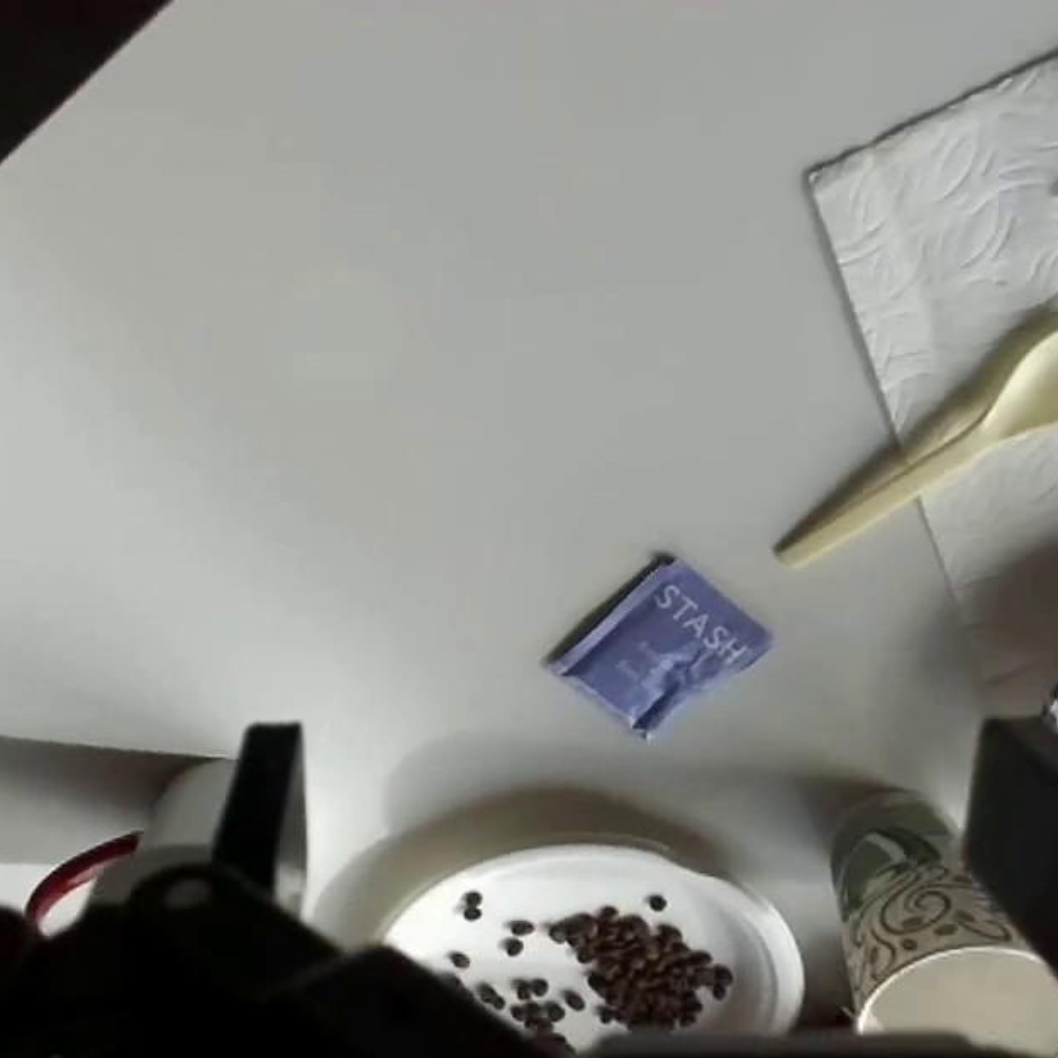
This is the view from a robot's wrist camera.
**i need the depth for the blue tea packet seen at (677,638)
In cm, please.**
Around 53.8 centimetres

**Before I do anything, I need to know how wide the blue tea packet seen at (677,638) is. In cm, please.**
Around 7.1 centimetres

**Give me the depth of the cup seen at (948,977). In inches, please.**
Around 19.5 inches

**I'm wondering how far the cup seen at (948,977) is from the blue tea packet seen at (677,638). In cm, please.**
Around 17.2 centimetres

